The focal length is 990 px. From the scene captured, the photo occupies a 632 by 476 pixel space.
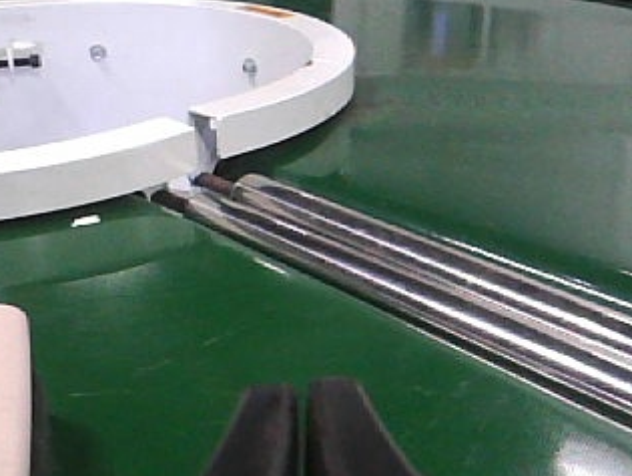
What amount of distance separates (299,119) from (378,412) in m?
0.371

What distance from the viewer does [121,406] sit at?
0.445m

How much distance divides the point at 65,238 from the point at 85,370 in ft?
0.515

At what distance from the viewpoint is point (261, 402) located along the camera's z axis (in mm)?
116

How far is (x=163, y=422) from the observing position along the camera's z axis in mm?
434

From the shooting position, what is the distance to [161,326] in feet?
1.671

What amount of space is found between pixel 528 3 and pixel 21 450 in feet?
3.622

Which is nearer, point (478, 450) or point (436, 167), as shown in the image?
point (478, 450)

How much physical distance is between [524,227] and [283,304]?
0.609 ft

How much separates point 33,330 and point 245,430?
42.2cm

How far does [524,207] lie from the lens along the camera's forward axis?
658 millimetres

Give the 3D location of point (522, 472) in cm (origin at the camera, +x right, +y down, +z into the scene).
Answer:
(8.2, 9.3, 39.9)

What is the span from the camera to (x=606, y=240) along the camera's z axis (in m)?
0.612

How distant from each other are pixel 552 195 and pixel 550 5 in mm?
671

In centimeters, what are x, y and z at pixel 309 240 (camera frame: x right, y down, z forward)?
(-0.4, 0.1, 61.5)

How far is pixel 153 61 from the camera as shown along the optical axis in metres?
1.129

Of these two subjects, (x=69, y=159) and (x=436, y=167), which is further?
(x=436, y=167)

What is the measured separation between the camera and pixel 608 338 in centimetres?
50.3

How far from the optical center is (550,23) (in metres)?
1.178

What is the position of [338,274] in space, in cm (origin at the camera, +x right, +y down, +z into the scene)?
(1.3, 2.0, 57.0)

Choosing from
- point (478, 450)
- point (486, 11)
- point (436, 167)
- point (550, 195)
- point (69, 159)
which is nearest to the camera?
point (478, 450)

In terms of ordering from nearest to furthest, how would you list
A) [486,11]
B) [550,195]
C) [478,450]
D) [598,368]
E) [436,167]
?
[478,450]
[598,368]
[550,195]
[436,167]
[486,11]
